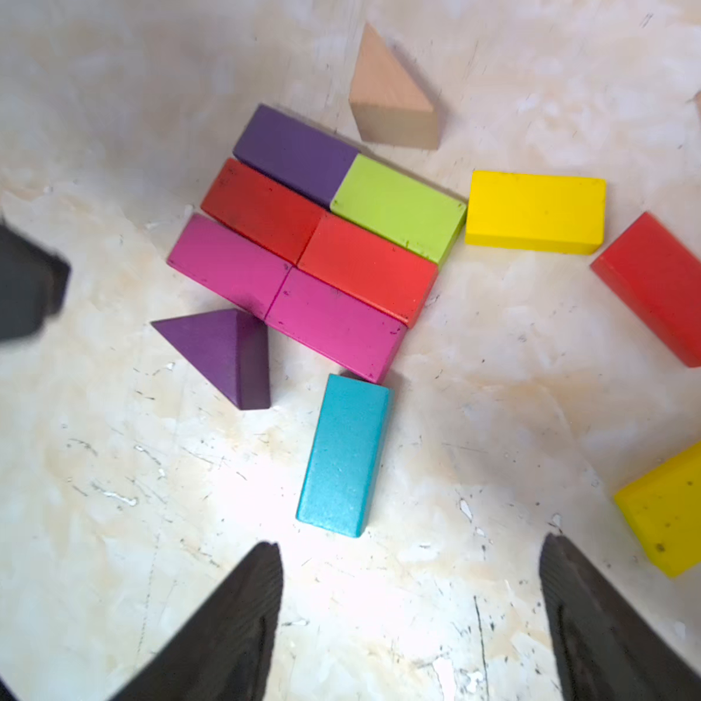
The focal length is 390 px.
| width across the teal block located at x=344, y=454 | 3.1 centimeters |
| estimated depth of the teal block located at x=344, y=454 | 17.3 centimeters |
